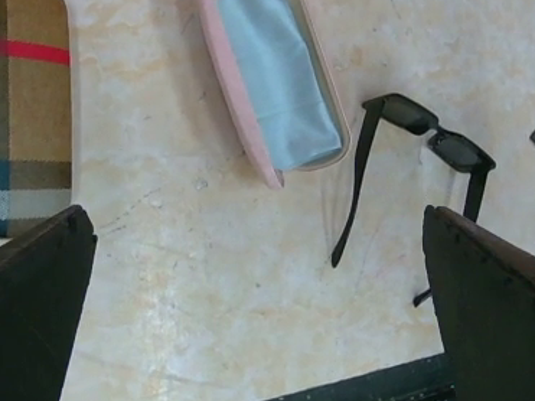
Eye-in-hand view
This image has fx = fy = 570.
<question>Under 70cm from my fingertips to the light blue cloth at pixel (268,43)? Return a boolean.</question>
<answer>True</answer>
<question>Compute the distance along the gripper's forward axis from the finger tips to the pink case at pixel (214,32). Use a full sentence.</question>
<answer>The approach depth from the fingertips to the pink case at pixel (214,32) is about 22cm.</answer>
<question>Test item: indicate whether the brown plaid case at pixel (15,61) is located left or right of the gripper. Use a full sentence.</question>
<answer>Relative to the end effector, the brown plaid case at pixel (15,61) falls on the left.</answer>
